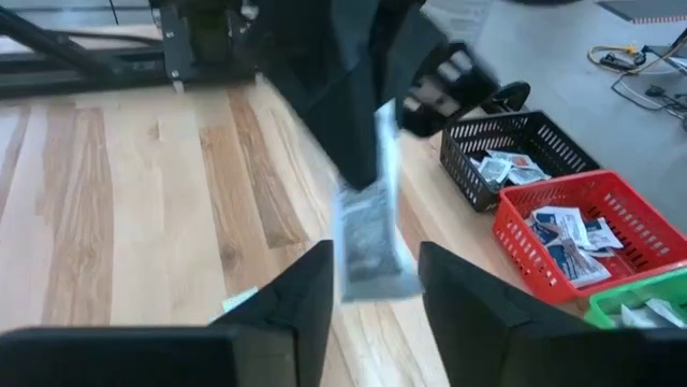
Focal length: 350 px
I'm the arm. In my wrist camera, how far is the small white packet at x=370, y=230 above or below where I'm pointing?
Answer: up 0.5 cm
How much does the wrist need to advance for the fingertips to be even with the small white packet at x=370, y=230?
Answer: 0.5 cm
